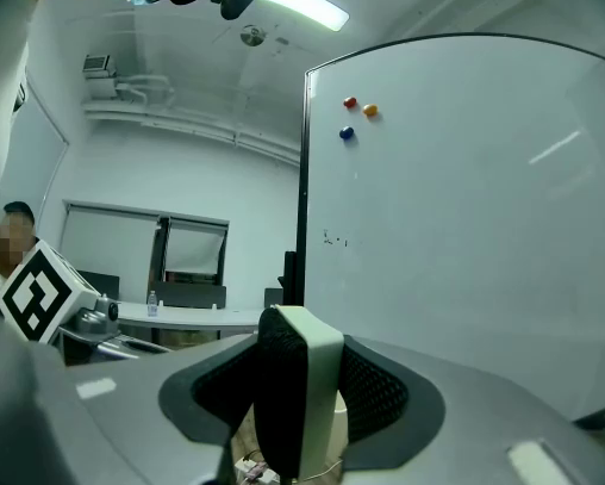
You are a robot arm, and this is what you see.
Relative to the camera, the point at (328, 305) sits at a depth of 0.3 meters.
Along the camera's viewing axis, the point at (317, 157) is 0.4 meters out.
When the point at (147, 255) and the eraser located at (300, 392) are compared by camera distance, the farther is the point at (147, 255).
